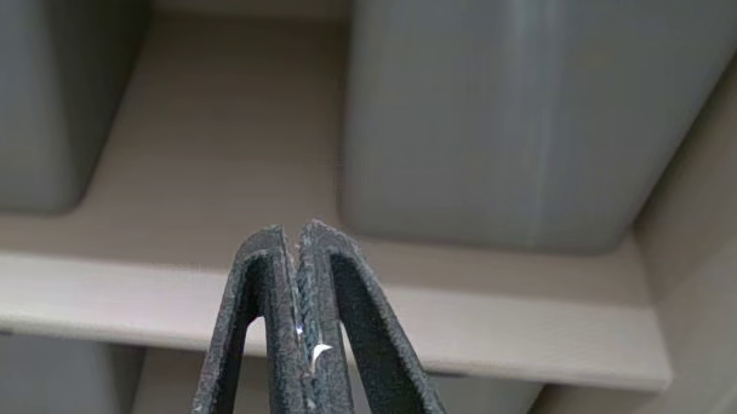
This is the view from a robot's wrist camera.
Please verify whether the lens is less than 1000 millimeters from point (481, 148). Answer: Yes
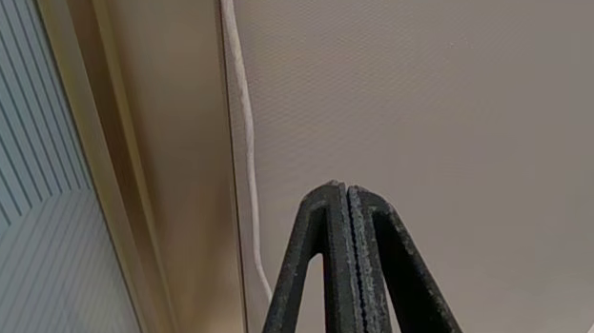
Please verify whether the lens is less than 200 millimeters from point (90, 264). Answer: No
